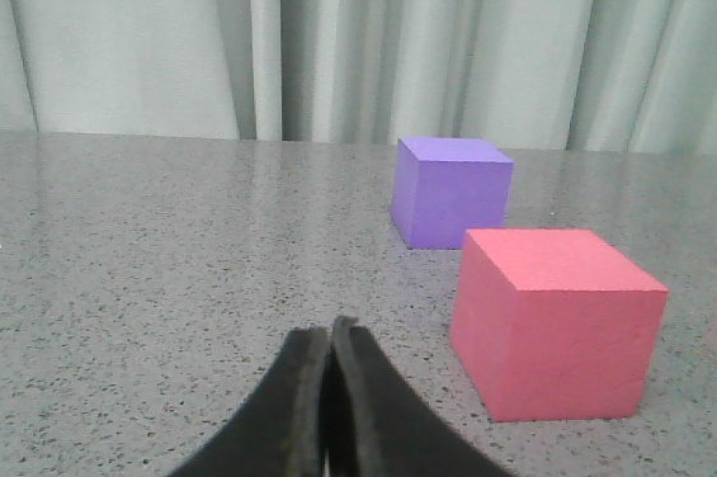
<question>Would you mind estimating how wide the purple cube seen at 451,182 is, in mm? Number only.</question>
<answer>77</answer>
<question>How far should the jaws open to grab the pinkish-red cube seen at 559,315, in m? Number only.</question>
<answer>0.085</answer>
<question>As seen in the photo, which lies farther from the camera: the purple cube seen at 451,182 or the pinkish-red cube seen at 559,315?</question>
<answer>purple cube</answer>
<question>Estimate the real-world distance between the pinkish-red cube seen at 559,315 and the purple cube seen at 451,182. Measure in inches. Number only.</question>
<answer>6.5</answer>
